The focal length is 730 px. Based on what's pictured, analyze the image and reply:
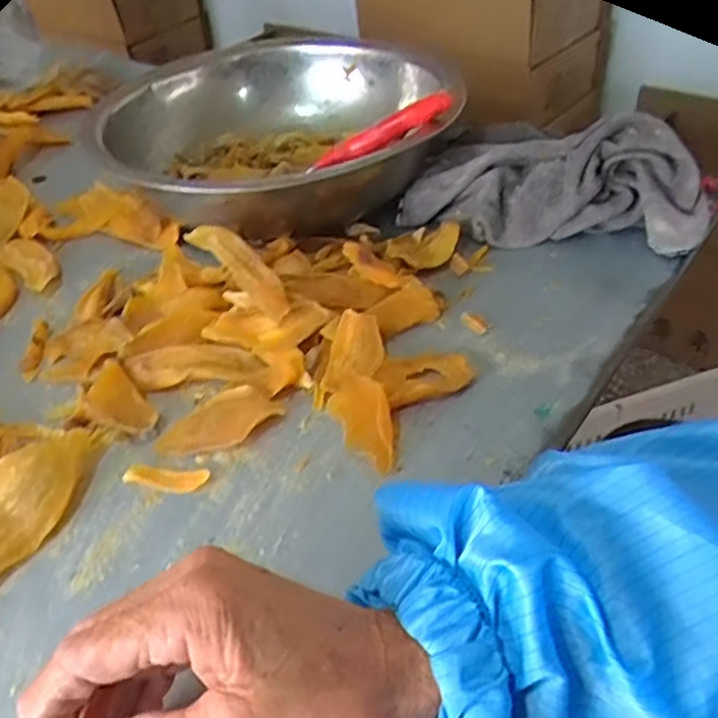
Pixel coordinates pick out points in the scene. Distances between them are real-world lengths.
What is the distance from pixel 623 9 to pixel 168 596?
4.263 ft

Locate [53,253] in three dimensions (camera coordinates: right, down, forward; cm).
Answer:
(-23.2, -8.0, 55.2)

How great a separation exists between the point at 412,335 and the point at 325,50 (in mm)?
341

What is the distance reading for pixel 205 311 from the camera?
0.458 meters

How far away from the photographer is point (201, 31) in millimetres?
2024

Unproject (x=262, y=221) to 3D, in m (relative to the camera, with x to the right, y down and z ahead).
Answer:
(-0.067, -0.096, 0.507)

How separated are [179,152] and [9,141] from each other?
182 mm

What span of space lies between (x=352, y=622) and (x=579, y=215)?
1.161 feet

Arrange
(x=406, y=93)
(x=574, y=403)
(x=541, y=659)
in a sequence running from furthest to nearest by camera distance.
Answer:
(x=406, y=93)
(x=574, y=403)
(x=541, y=659)

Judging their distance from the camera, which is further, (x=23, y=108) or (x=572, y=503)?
(x=23, y=108)

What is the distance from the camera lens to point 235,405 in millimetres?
405

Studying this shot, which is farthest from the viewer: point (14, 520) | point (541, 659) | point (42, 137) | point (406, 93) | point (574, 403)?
point (42, 137)

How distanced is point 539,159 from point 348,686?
0.400m

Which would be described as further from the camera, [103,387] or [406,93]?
[406,93]

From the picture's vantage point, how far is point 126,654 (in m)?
0.223

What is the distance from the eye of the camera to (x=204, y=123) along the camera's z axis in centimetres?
61.8

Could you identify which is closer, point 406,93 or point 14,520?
point 14,520

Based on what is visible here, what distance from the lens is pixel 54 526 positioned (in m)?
0.359

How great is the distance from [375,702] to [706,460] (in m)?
0.182

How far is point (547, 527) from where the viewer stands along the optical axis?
0.910 feet

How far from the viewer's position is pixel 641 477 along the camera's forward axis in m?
0.269

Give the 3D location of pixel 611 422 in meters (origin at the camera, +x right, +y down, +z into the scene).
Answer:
(0.350, 0.088, 1.009)

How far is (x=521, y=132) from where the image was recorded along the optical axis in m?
0.606
